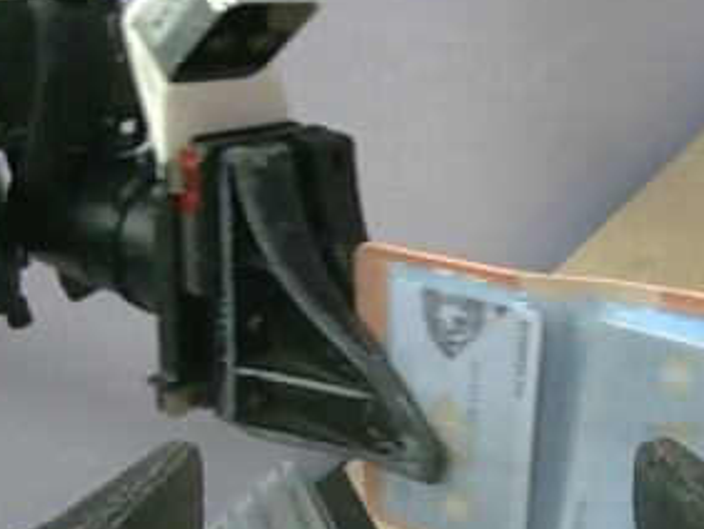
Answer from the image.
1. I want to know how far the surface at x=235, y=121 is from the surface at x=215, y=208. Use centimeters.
3.3 cm.
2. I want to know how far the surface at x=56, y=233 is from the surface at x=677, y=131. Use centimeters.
61.0 cm.
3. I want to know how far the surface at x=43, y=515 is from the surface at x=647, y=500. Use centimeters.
74.9 cm.
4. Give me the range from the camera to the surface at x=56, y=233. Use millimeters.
388 mm.
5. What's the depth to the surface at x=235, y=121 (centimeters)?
33.4 cm.
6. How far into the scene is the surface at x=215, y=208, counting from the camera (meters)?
0.321 m.
